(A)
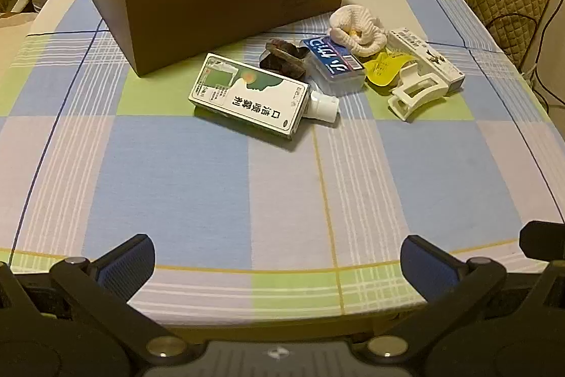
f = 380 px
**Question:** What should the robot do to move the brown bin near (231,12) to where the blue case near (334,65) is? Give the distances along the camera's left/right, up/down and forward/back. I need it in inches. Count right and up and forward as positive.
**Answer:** (4.9, -2.8, -0.7)

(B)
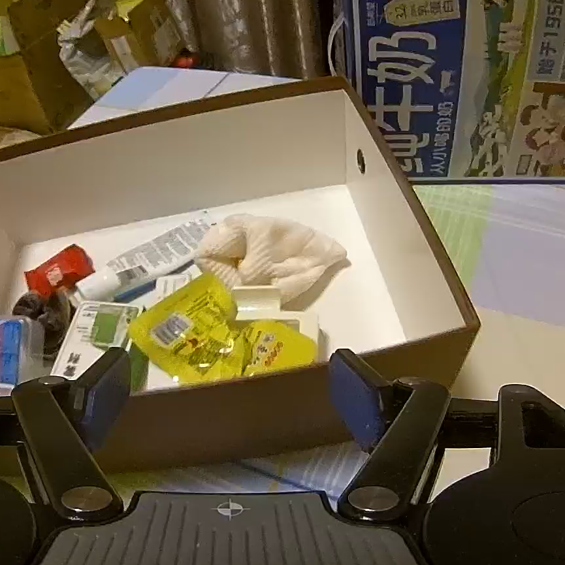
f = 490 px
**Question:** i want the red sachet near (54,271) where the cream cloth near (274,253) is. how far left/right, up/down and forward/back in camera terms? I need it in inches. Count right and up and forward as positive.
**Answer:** (7.2, 0.7, -2.1)

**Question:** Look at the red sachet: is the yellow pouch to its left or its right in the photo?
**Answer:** right

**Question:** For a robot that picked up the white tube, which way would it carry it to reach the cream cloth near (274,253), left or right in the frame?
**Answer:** right

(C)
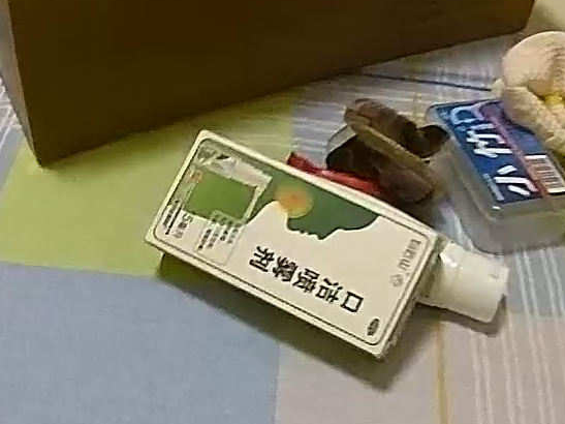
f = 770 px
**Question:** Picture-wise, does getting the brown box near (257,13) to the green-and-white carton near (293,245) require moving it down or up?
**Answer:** down

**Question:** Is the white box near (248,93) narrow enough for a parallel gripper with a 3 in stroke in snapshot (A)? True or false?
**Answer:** True

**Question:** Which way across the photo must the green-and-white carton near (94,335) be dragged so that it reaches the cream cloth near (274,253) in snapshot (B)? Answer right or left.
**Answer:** right

